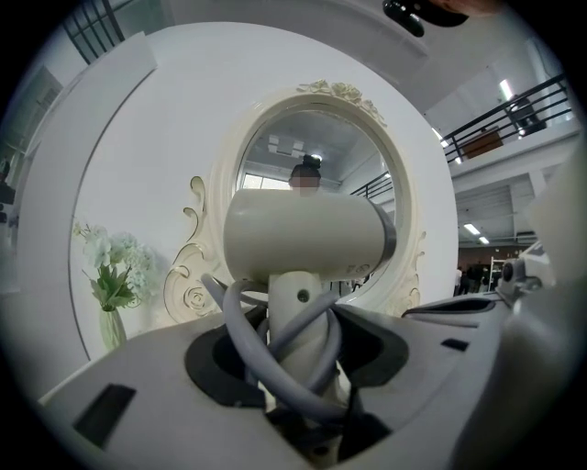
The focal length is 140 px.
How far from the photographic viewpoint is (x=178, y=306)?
0.652 feet

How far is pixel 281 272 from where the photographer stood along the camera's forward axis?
93 mm

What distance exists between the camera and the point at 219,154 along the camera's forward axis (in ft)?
0.765

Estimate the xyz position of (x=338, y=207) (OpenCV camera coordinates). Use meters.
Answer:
(0.033, -0.021, 0.099)

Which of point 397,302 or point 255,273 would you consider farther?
point 397,302

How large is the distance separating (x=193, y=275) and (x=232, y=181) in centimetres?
19.3

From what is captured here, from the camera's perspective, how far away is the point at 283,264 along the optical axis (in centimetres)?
9.1

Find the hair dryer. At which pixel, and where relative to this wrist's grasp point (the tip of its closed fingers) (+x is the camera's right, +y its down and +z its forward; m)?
(303, 234), offset (-0.003, -0.054, -0.020)

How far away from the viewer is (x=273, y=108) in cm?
26.8

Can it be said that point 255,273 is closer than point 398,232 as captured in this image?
Yes

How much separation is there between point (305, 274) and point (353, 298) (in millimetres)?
286

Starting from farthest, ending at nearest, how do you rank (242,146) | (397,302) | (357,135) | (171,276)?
(357,135)
(397,302)
(242,146)
(171,276)

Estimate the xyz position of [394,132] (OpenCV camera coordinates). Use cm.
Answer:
(33.7, -35.0, 34.1)

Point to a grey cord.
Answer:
[276, 363]

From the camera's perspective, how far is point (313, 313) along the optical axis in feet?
0.252

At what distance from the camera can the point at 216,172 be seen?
0.229m

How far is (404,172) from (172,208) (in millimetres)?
601

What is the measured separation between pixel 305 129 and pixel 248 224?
0.374m

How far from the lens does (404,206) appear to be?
0.346 m
